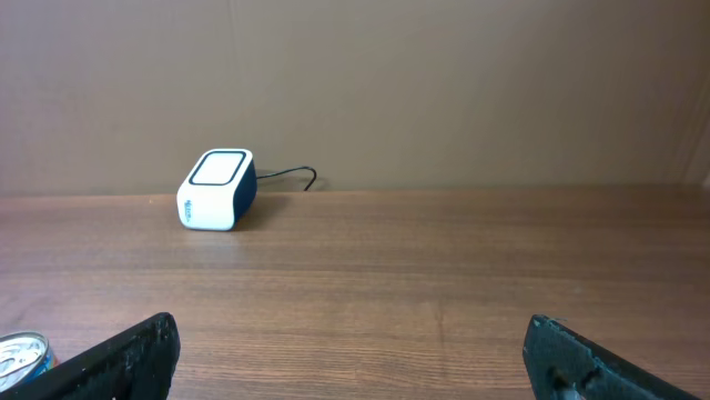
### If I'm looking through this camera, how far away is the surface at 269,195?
Approx. 63.7 cm

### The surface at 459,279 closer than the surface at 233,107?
Yes

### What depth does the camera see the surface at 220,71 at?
Approx. 57.9 cm

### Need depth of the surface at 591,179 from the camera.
Approx. 61.5 cm

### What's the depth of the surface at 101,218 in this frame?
Approx. 58.7 cm

